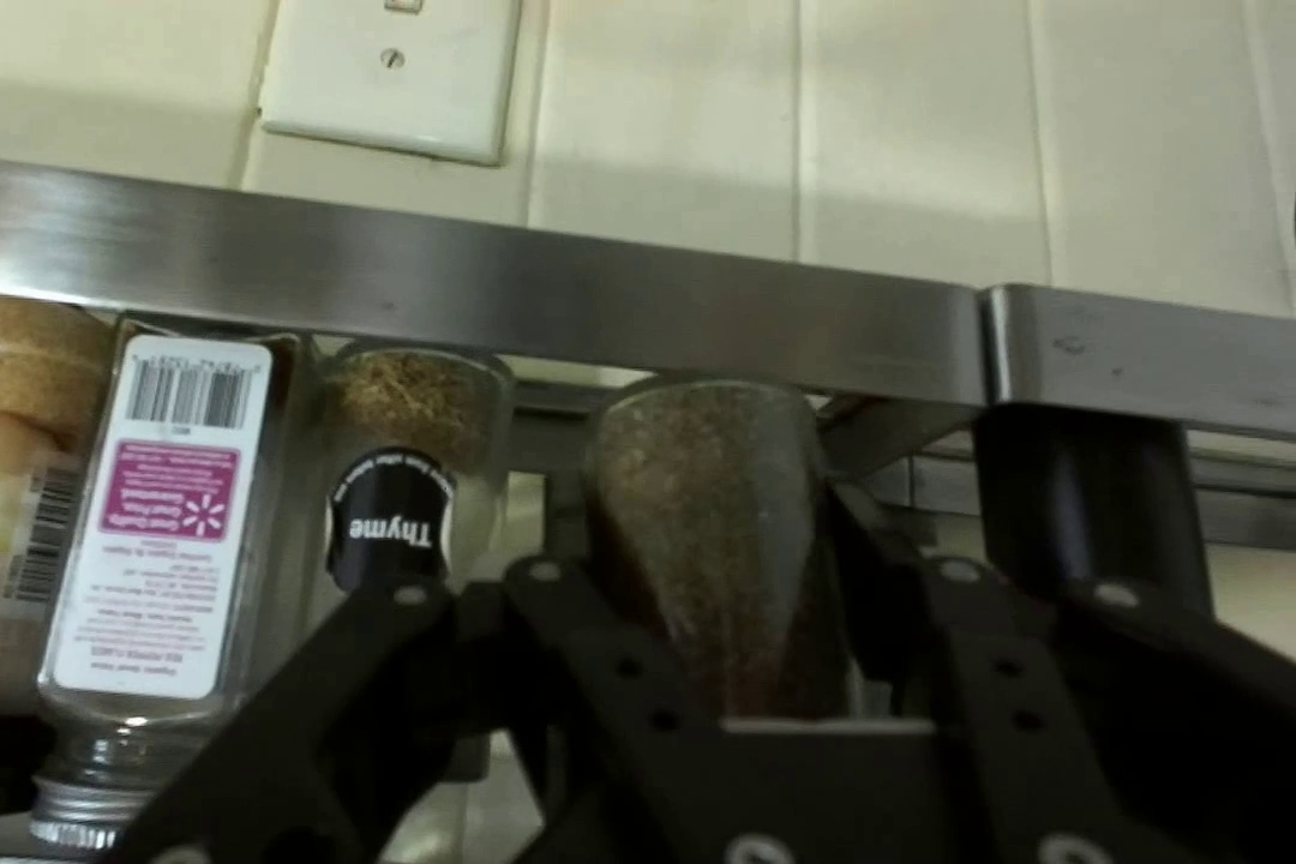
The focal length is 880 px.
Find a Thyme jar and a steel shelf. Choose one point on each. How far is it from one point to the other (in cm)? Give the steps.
Thyme jar: pixel (407, 480), depth ≈ 17.8 cm
Steel shelf: pixel (359, 274), depth ≈ 15.6 cm
Difference in the image plane ≈ 3.8 cm
Depth difference = 17.8 − 15.6 = 2.2 cm
Distance = √(difference in the image plane² + depth difference²) = √(3.8² + 2.2²) = 4.4 cm
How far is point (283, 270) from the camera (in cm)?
15.4
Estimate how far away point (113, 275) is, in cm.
15.1
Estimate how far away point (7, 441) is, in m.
0.180
